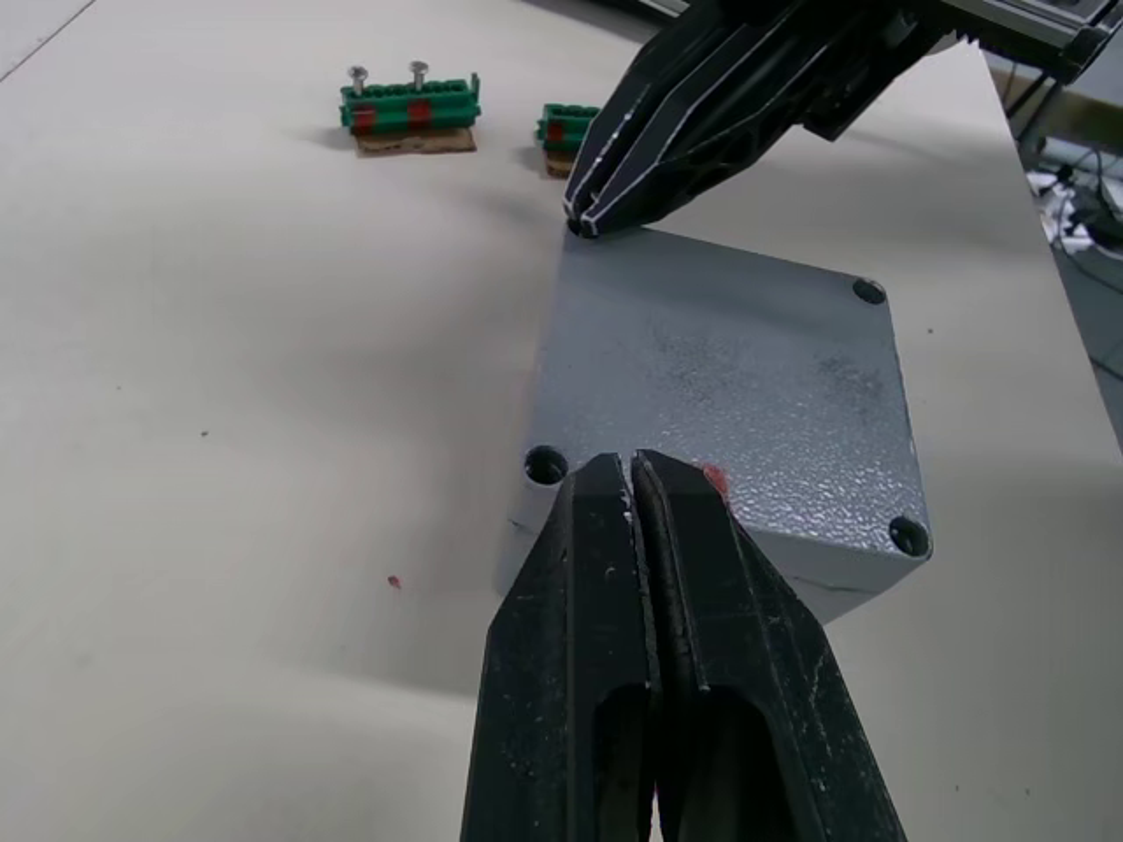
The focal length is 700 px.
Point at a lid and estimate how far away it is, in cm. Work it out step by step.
Pixel: (737, 395)
Endpoints: (533, 375), (919, 467)
Size in pixels = √((919 - 533)² + (467 - 375)²) = 397 px
Physical size ≈ 7.4 cm
Distance from the camera = focal length · physical size / size in pixels = 700 · 7.4 / 397 = 13.0 cm
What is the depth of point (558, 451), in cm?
12.0
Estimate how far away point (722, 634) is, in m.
0.061
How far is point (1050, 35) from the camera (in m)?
0.129
